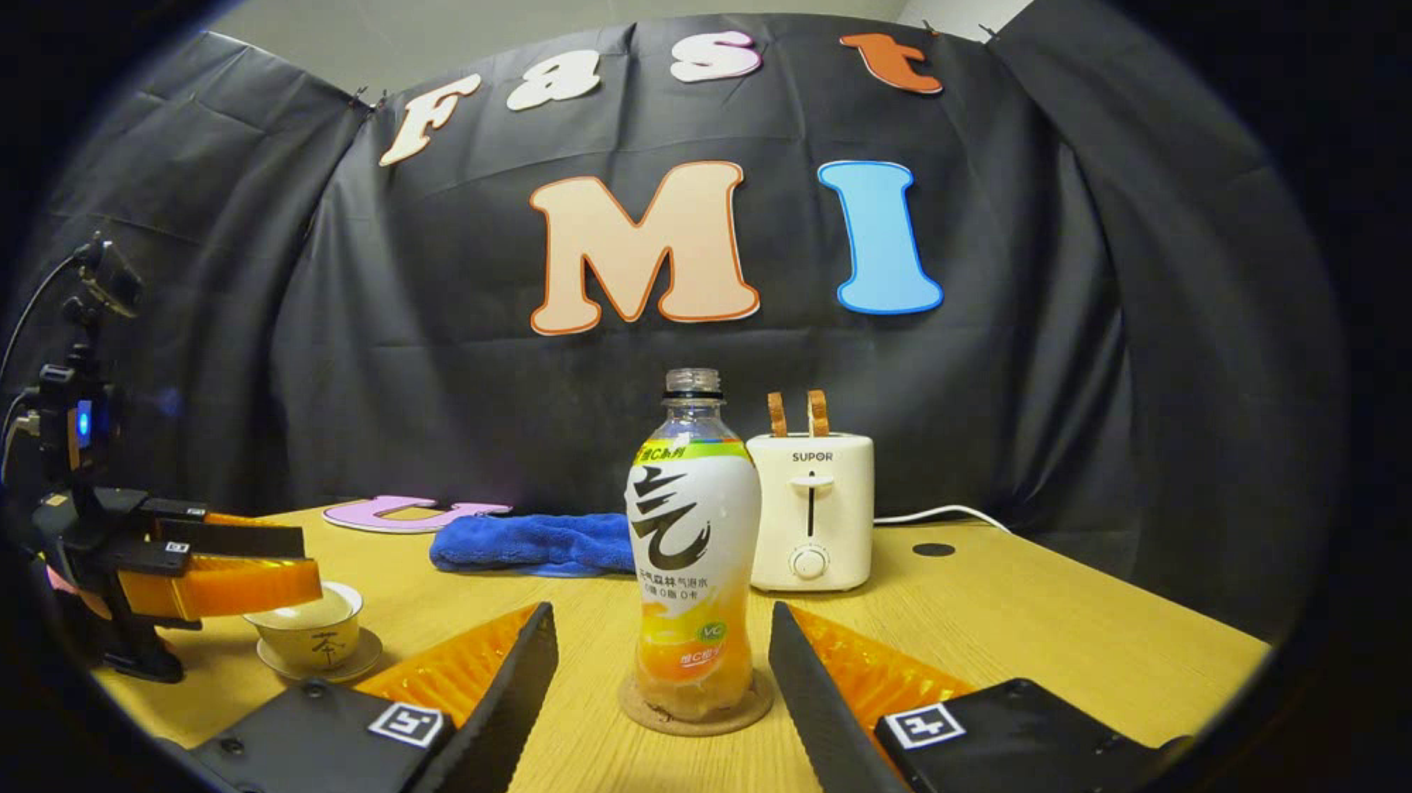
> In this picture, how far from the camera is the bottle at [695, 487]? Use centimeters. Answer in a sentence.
The bottle at [695, 487] sits 19.9 centimeters from the camera.
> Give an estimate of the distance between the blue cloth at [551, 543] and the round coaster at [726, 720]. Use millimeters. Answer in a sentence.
The estimated distance from the round coaster at [726, 720] to the blue cloth at [551, 543] is 342 millimeters.
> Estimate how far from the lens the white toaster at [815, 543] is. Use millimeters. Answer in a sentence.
The white toaster at [815, 543] lies at roughly 420 millimeters from the camera.
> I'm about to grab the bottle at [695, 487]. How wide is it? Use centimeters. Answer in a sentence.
The breadth of the bottle at [695, 487] is about 5.9 centimeters.
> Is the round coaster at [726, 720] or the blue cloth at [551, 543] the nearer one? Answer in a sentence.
Out of the round coaster at [726, 720] and the blue cloth at [551, 543], closest to the camera is the round coaster.
